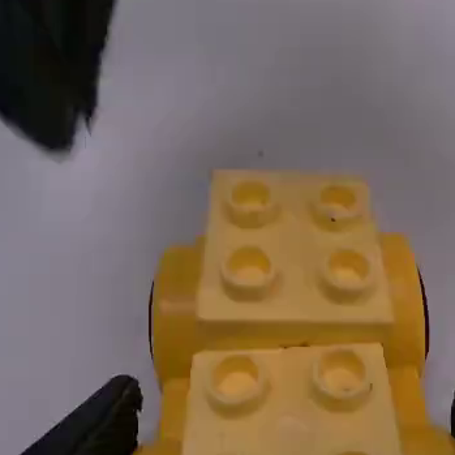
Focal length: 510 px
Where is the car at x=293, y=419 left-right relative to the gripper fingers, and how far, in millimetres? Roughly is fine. 2 left
